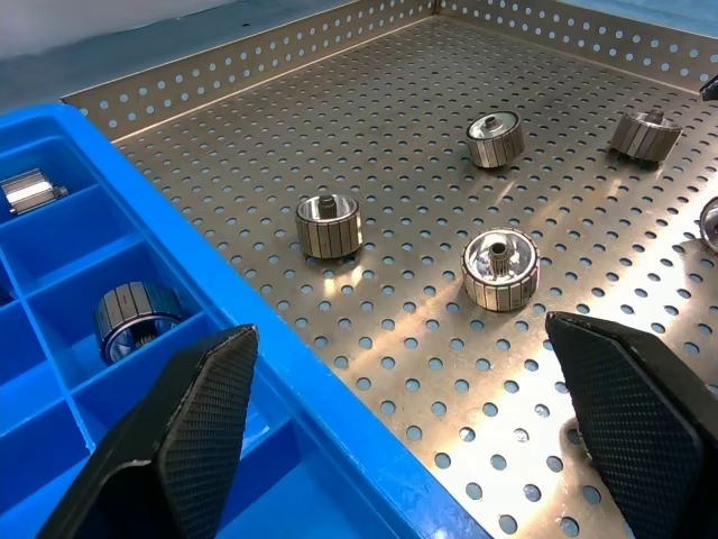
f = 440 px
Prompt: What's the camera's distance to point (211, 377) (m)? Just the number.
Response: 0.077

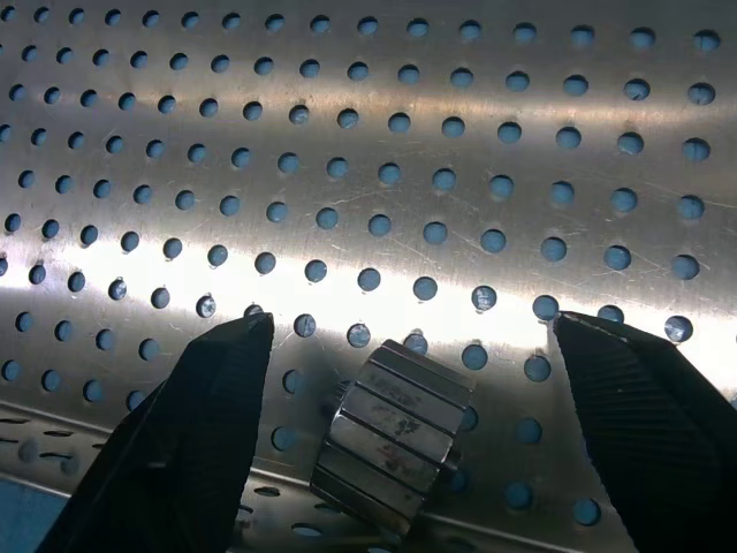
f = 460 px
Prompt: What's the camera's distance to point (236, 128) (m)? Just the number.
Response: 0.150

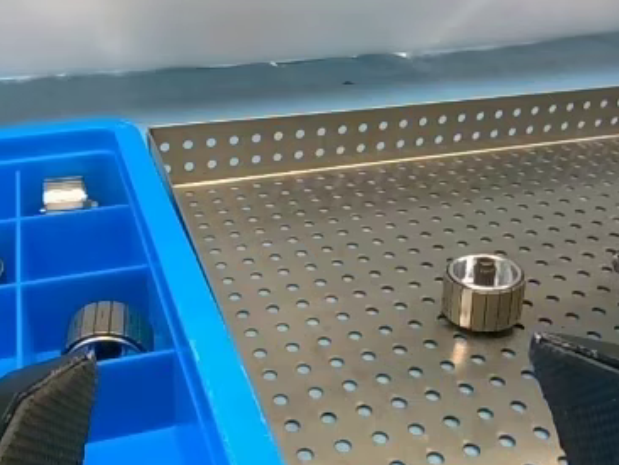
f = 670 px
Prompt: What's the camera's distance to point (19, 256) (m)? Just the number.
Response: 0.262

